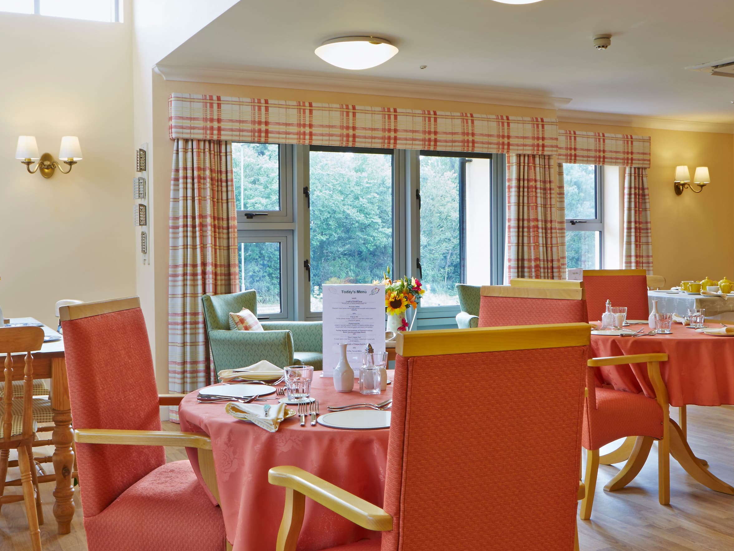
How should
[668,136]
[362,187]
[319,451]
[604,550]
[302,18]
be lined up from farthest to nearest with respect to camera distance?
[668,136], [362,187], [302,18], [604,550], [319,451]

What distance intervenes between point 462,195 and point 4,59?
388 centimetres

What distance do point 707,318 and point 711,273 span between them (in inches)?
102

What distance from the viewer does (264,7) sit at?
167 inches

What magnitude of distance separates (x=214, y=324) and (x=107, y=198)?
1693 mm

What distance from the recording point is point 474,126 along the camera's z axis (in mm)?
6747

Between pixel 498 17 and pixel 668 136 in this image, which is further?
pixel 668 136

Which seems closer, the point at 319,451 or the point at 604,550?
the point at 319,451

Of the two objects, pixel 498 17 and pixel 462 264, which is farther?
pixel 462 264

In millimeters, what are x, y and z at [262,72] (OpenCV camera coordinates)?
(-775, -1513, 5872)

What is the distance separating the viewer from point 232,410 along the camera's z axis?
7.56ft

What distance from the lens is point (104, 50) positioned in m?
6.23

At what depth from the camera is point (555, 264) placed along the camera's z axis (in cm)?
716

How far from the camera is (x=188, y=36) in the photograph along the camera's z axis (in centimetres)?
488

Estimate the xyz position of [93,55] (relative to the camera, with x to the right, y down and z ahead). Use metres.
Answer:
(-2.15, -1.73, 6.20)

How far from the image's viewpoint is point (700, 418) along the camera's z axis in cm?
586

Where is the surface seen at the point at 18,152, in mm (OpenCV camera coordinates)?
(-2560, -907, 5813)

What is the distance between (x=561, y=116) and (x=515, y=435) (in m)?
6.60

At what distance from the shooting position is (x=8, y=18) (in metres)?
5.94

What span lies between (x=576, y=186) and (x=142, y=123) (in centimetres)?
441

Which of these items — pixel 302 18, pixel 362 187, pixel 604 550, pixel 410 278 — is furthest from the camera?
pixel 362 187

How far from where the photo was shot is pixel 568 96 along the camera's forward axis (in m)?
7.07

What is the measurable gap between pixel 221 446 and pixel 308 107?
426 centimetres
